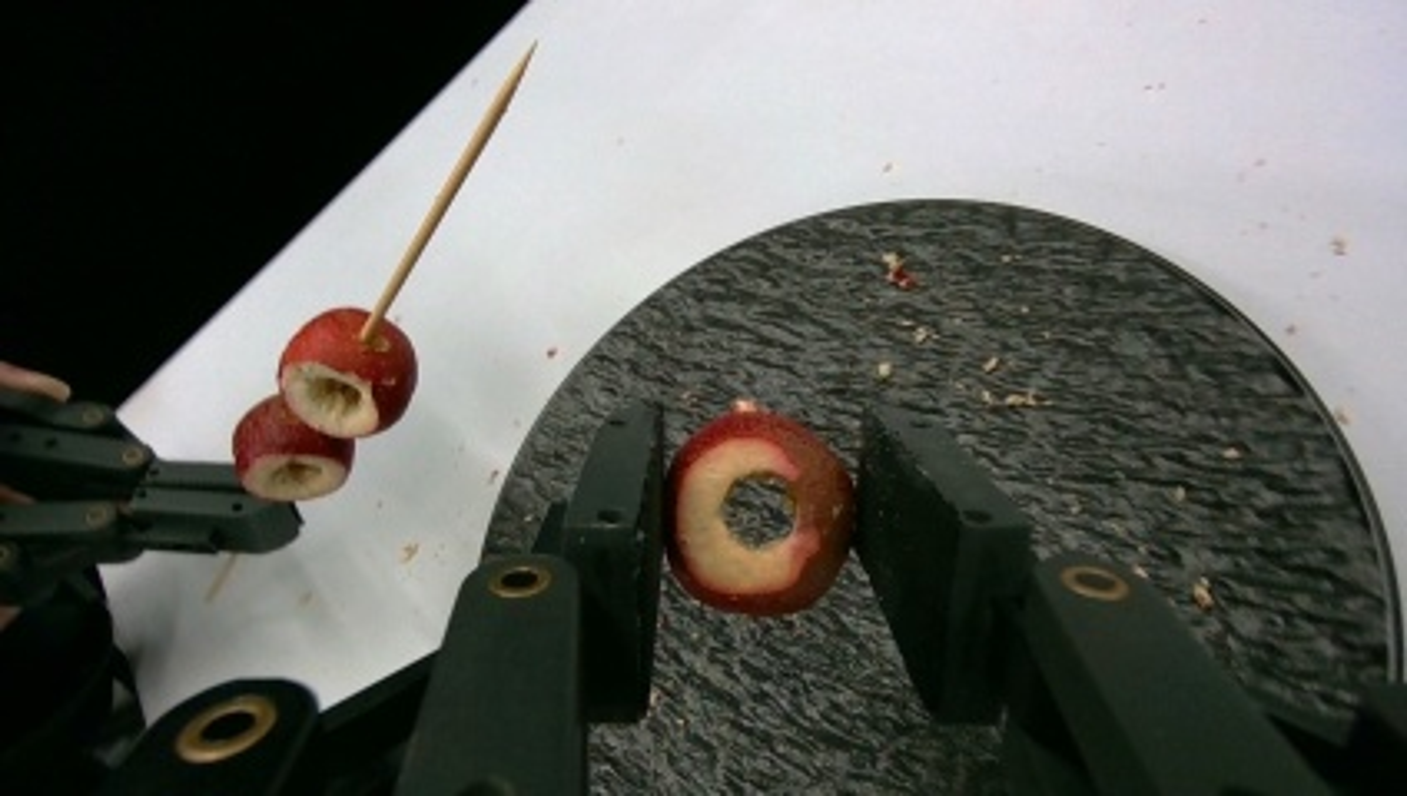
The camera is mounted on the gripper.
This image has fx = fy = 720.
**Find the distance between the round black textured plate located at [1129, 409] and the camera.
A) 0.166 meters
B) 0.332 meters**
A

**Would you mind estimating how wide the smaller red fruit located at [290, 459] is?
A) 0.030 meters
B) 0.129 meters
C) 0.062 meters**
A

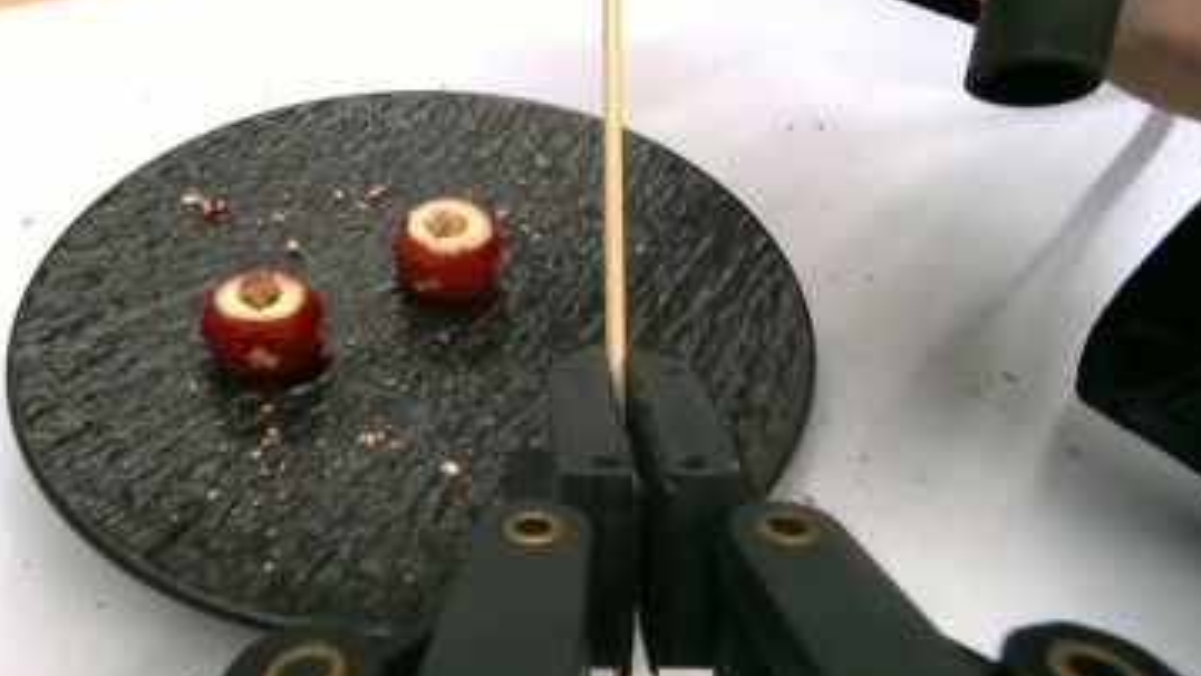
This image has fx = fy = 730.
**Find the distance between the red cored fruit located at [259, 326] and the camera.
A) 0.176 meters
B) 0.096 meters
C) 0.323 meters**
A

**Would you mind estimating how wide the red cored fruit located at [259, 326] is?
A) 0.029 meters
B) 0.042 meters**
A

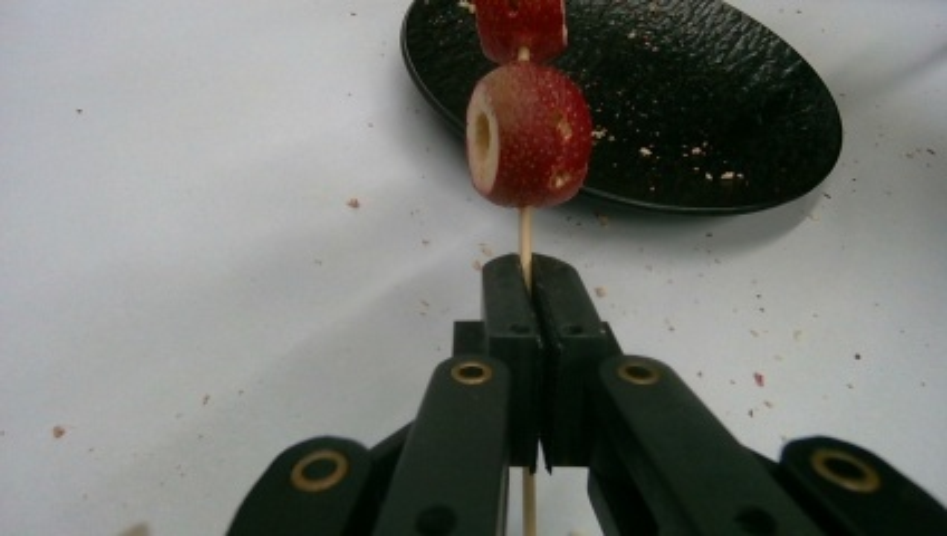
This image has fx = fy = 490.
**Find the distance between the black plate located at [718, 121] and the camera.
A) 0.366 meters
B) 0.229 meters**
B

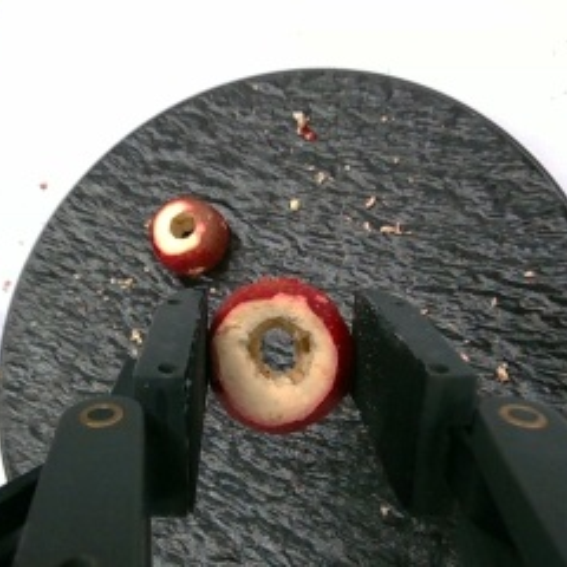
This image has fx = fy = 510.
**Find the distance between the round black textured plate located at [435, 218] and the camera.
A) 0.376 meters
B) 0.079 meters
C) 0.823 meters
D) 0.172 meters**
D

